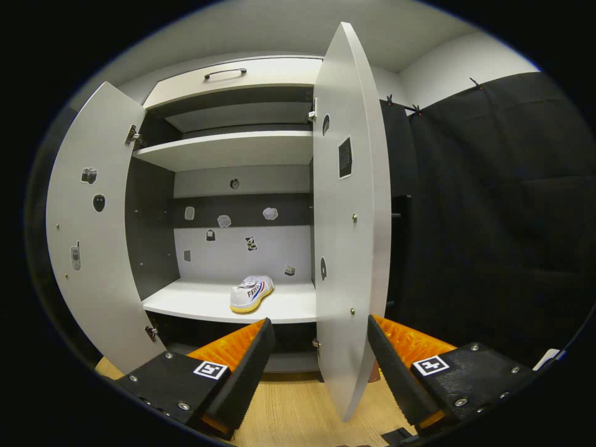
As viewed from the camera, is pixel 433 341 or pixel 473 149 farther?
pixel 473 149

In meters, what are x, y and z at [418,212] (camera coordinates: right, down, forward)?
(0.628, -0.073, 0.904)

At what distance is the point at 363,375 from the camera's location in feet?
0.42

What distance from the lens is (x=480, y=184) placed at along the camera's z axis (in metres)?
0.56

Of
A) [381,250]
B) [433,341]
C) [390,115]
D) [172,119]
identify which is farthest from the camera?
[390,115]

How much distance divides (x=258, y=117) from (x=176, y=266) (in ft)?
2.17

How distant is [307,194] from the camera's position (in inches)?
26.48

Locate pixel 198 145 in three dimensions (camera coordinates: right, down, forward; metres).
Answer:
(-0.245, -0.213, 0.403)

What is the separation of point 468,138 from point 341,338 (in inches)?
40.52

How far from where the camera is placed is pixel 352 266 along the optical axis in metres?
0.17

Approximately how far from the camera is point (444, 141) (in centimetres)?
72.2

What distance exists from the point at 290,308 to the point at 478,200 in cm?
86.9

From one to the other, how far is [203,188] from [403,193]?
2.802 ft

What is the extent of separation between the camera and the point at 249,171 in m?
0.65

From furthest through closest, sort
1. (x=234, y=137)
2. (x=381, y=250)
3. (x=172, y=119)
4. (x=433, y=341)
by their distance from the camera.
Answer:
1. (x=172, y=119)
2. (x=234, y=137)
3. (x=381, y=250)
4. (x=433, y=341)

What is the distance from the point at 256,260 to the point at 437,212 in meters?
0.86

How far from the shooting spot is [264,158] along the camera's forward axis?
22.38 inches

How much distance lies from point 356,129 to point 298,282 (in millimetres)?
602

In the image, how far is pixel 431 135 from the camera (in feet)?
2.61

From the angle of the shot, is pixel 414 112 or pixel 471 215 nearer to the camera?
pixel 471 215

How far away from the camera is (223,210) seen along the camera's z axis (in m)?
0.65

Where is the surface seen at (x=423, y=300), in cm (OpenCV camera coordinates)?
(64.7, 45.6, 80.9)

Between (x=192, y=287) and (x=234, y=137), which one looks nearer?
(x=234, y=137)
